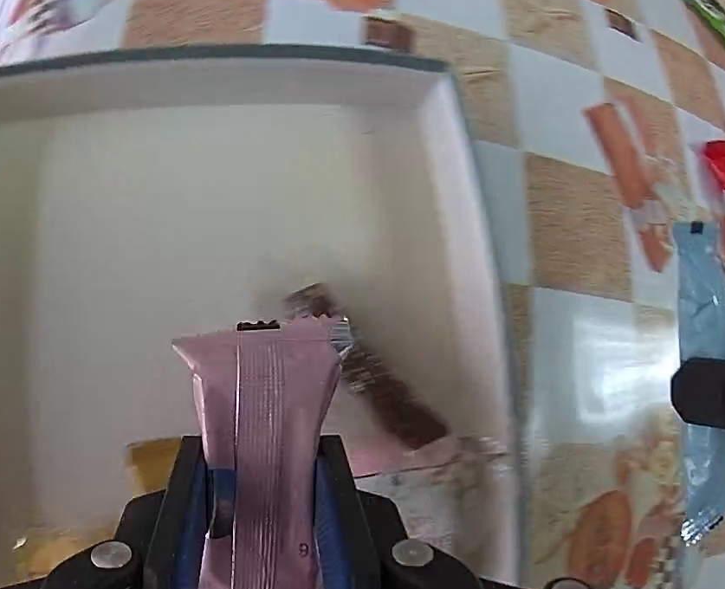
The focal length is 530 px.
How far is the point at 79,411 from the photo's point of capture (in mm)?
157

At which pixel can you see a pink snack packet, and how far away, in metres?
(263, 466), 0.105 metres

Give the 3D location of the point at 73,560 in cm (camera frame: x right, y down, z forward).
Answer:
(-4.2, 4.1, 6.5)

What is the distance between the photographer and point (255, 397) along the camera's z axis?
0.110 meters

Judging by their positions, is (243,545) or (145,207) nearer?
(243,545)

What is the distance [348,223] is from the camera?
0.200 m

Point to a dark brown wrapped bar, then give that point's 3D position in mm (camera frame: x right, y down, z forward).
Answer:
(385, 388), at (8, 30, 173)

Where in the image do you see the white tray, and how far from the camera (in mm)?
(480, 215), 184 mm

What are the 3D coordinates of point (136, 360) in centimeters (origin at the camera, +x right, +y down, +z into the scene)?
(-7.5, 2.2, 16.7)

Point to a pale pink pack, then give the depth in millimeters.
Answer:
(411, 466), 171 millimeters

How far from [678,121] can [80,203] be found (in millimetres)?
325

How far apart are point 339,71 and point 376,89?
20mm

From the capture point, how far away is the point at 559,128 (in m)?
0.244

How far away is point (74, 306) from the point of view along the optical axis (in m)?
0.164

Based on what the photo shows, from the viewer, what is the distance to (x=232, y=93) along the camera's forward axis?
19.1 cm

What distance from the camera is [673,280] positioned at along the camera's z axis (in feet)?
0.804

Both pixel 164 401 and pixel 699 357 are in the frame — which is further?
pixel 164 401

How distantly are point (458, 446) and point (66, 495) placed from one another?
0.135 metres

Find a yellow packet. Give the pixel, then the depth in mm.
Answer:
(155,466), 147 mm

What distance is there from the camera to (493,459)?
0.176m

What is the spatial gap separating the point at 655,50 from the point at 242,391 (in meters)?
0.336

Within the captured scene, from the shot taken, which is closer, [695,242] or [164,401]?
[695,242]
